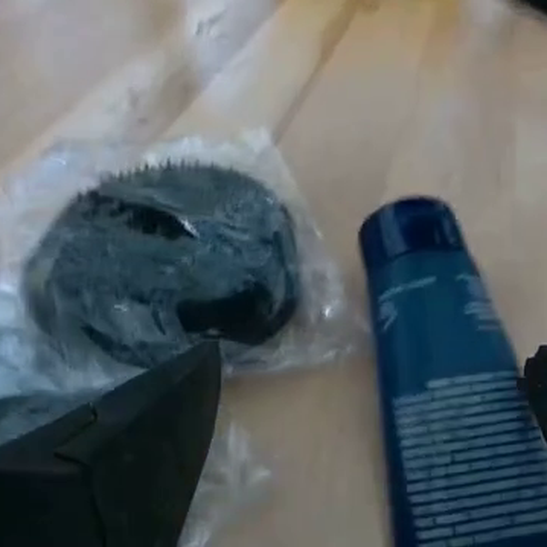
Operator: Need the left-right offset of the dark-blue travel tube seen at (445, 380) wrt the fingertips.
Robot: 0.015 metres right
